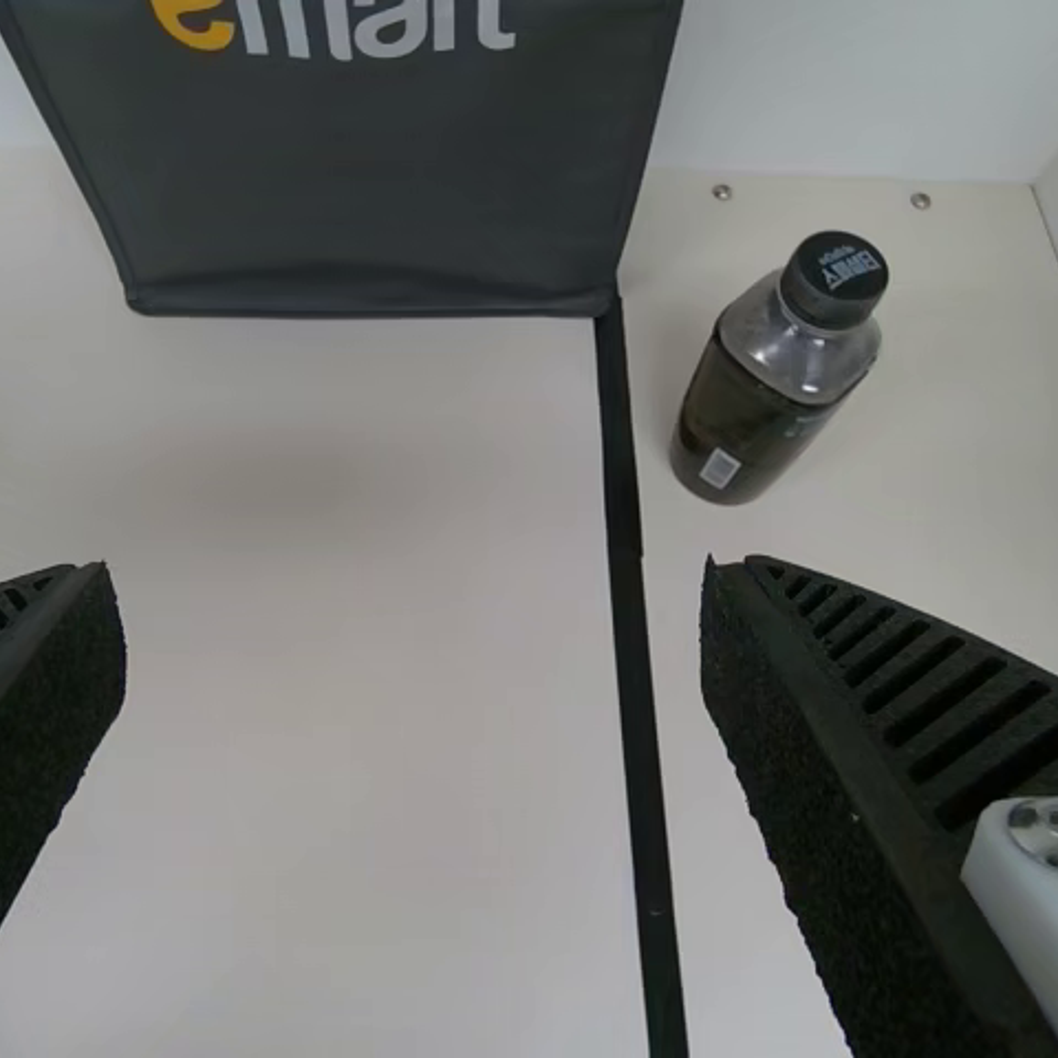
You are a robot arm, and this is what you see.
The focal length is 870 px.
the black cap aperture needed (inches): 1.5
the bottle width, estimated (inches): 2.6
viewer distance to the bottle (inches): 14.6
